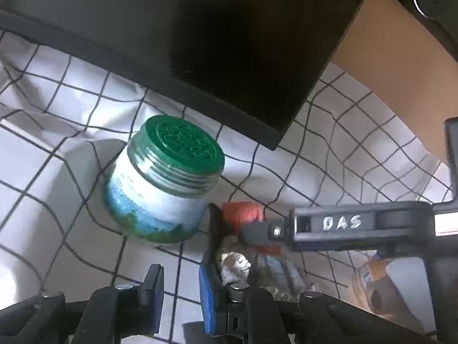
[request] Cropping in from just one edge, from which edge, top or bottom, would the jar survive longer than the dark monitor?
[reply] top
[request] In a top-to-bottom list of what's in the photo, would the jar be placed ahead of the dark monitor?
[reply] no
